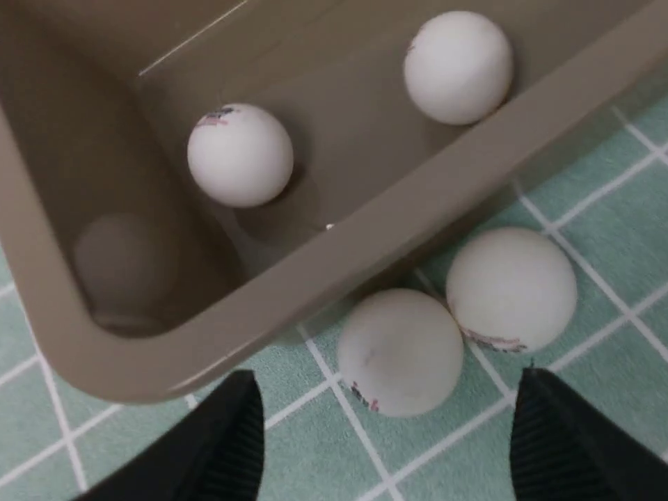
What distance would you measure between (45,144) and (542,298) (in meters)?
0.159

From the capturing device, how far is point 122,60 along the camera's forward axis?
0.304 metres

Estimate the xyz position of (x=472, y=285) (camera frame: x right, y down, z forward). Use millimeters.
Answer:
(42, 11, 187)

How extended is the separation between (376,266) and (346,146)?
13.3cm

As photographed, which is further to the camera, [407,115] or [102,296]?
[407,115]

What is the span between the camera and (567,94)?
0.458 ft

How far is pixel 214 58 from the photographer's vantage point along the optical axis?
30.6 centimetres

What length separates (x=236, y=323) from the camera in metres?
0.139

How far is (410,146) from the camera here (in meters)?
0.254

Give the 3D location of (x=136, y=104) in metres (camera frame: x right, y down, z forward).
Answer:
(-0.092, -0.069, 0.304)

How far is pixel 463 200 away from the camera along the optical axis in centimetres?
13.7

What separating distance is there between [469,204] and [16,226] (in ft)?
0.385

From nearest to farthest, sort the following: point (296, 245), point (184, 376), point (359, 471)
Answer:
point (184, 376)
point (359, 471)
point (296, 245)

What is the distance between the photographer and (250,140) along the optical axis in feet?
0.766

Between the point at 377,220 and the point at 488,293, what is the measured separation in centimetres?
6.1

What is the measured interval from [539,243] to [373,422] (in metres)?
0.082

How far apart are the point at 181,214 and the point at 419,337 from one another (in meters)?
0.116

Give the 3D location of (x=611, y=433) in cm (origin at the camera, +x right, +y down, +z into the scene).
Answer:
(4.0, 2.6, 8.8)

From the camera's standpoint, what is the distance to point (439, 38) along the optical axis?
224mm

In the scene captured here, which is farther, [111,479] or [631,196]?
[631,196]

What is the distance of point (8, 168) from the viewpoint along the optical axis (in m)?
0.181

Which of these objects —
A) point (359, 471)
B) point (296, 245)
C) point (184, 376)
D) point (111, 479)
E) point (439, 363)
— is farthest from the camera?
point (296, 245)

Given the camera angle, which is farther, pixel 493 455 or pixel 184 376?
pixel 493 455
